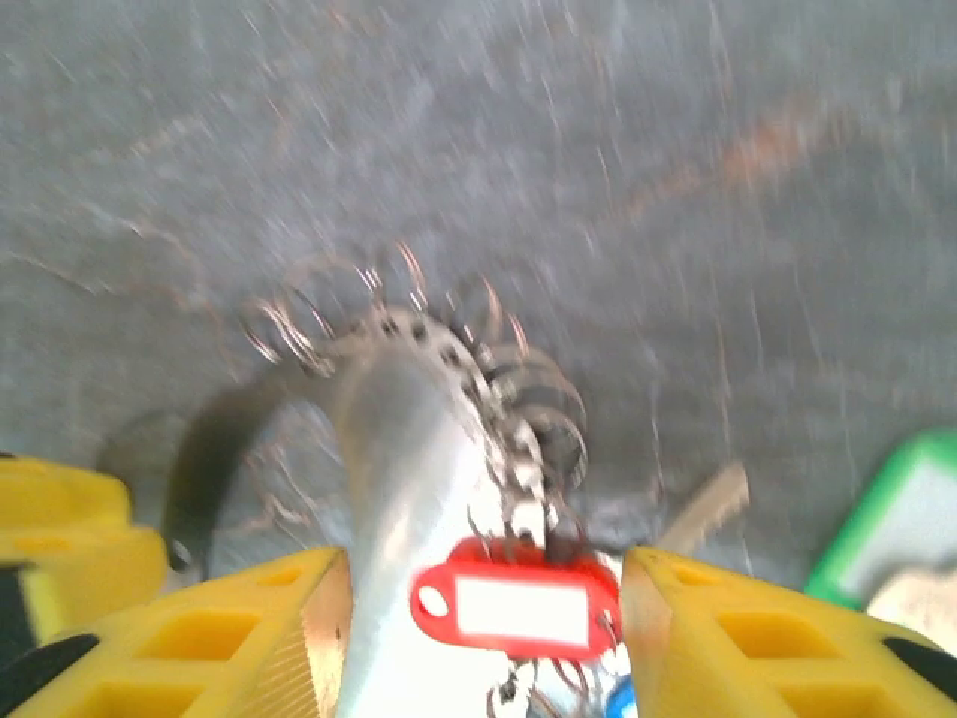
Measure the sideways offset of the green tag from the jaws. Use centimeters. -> From here, 7.8 cm right.
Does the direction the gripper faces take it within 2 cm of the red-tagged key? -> No.
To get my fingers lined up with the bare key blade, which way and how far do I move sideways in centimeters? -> Looks like 4.8 cm right.
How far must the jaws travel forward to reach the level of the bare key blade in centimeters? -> The bare key blade: 2.9 cm.
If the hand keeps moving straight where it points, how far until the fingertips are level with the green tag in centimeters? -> Still 1.6 cm.
